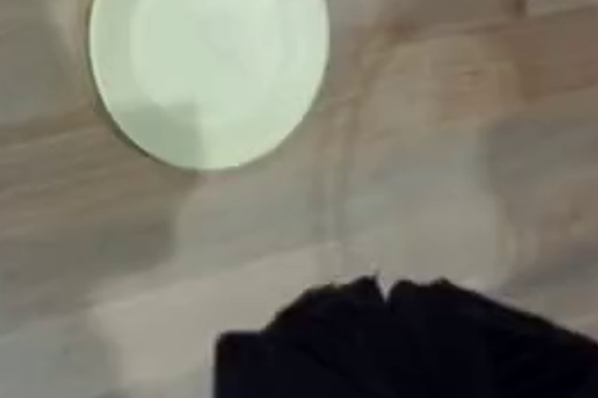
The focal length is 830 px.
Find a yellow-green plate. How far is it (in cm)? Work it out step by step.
Position in the image: (205, 35)
Edge pixels: (87, 37), (328, 37)
Apparent size = 328 - 87 = 241 px
Physical size ≈ 11.4 cm
Depth = focal length * physical size / apparent size = 830 * 11.4 / 241 = 39.3 cm
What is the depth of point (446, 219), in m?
0.452
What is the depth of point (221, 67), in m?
0.377
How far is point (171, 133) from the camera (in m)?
0.376
